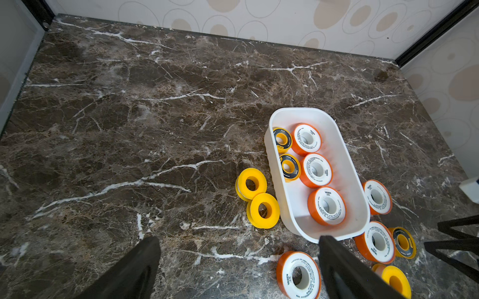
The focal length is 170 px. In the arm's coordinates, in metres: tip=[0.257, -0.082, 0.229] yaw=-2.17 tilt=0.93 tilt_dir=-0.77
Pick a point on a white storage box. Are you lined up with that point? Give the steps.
White storage box: pixel (293, 192)
Spot straight below the gripper: (210, 237)
Error right in the picture ≈ 0.169 m
Error up in the picture ≈ 0.078 m
Picture right, in the arm's axes = (cos(yaw), sin(yaw)) = (cos(-2.17), sin(-2.17)) = (-0.564, -0.826)
Picture up, in the arm's axes = (-sin(yaw), cos(yaw)) = (0.826, -0.564)
Move = error right × picture right + error up × picture up = 0.169 × (-0.564, -0.826) + 0.078 × (0.826, -0.564) = (-0.031, -0.184) m
Target = tip + move = (0.257, -0.082) + (-0.031, -0.184) = (0.226, -0.266) m
Length of the move = √((-0.031)² + (-0.184)²) = 0.187 m
Lined up (within 0.02 m)? 0.187 ≥ 0.02, so no
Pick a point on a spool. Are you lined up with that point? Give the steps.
Spool: pixel (375, 243)
Spot straight below the gripper: (210, 237)
Error right in the picture ≈ 0.340 m
Error up in the picture ≈ -0.015 m
Picture right, in the arm's axes = (cos(yaw), sin(yaw)) = (cos(-2.17), sin(-2.17)) = (-0.564, -0.826)
Picture up, in the arm's axes = (-sin(yaw), cos(yaw)) = (0.826, -0.564)
Move = error right × picture right + error up × picture up = 0.340 × (-0.564, -0.826) + (-0.015) × (0.826, -0.564) = (-0.204, -0.272) m
Target = tip + move = (0.257, -0.082) + (-0.204, -0.272) = (0.053, -0.354) m
Length of the move = √((-0.204)² + (-0.272)²) = 0.340 m
Lined up (within 0.02 m)? 0.340 ≥ 0.02, so no
